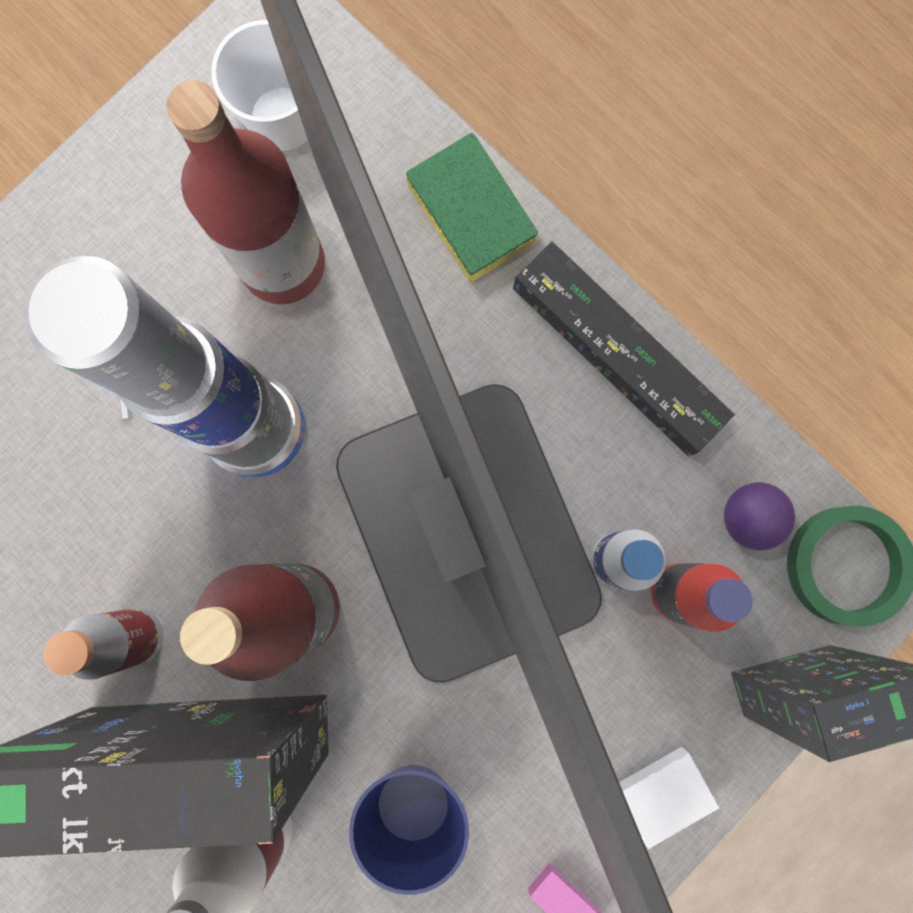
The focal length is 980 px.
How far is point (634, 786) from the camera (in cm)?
79.2
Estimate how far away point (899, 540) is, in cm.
81.8
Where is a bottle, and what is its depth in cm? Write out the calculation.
Pixel: (701, 596)
Endpoints: (694, 627), (709, 564)
Span in pixels = sqrt((709 - 694)^2 + (627 - 564)^2) = 65 px
True span ≈ 4.8 cm
Depth = focal length * true span / span in pixels = 980 * 4.8 / 65 = 72.4 cm
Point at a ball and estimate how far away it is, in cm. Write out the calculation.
Pixel: (759, 516)
Endpoints: (724, 516), (794, 516)
Span in pixels = 794 - 724 = 70 px
True span ≈ 5.5 cm
Depth = focal length * true span / span in pixels = 980 * 5.5 / 70 = 77.0 cm
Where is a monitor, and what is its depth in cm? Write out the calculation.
Pixel: (529, 488)
Endpoints: (349, 503), (534, 429)
Span in pixels = sqrt((534 - 349)^2 + (503 - 429)^2) = 199 px
True span ≈ 16.9 cm
Depth = focal length * true span / span in pixels = 980 * 16.9 / 199 = 83.2 cm
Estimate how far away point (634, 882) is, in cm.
37.5
